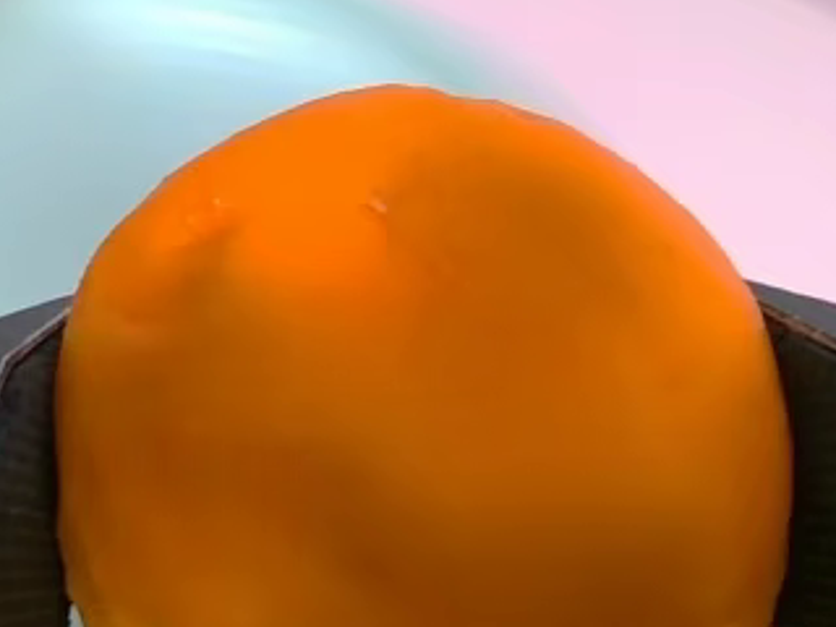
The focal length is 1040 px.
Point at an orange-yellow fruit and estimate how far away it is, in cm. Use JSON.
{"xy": [427, 440], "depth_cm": 7.0}
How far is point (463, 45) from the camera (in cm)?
31.5
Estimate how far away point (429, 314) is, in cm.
7.4
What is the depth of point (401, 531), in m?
0.069
